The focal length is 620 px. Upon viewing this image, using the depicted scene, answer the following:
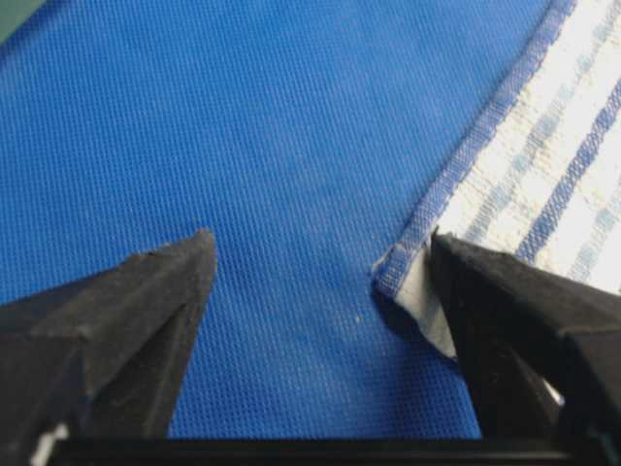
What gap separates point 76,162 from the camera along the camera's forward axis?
16.8cm

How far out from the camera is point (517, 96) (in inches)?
6.92

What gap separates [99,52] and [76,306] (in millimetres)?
100

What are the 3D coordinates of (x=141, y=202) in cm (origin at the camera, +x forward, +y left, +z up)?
(16.5, 4.2, 0.7)

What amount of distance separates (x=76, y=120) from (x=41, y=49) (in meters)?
0.025

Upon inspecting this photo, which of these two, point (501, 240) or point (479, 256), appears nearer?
point (479, 256)

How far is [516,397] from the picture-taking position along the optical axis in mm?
127

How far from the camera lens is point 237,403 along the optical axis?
0.497ft

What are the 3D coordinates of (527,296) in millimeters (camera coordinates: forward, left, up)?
(111, -41, -12)

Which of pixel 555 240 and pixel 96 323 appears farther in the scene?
pixel 555 240

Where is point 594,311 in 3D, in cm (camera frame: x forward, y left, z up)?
(10.3, -4.9, -1.4)

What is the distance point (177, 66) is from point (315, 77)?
0.131 feet

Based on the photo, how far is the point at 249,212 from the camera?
0.165 metres

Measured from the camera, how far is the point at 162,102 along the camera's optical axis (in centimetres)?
17.4

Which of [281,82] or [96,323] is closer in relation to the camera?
[96,323]

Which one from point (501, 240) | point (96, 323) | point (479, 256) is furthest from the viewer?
point (501, 240)

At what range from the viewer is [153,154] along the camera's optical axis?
0.169 m

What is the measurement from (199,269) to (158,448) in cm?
6.4

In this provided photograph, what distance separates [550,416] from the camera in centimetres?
12.3

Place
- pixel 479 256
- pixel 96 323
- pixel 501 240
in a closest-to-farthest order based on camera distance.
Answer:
pixel 96 323, pixel 479 256, pixel 501 240

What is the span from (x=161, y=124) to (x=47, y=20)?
0.048 metres

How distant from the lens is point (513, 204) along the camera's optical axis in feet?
0.546
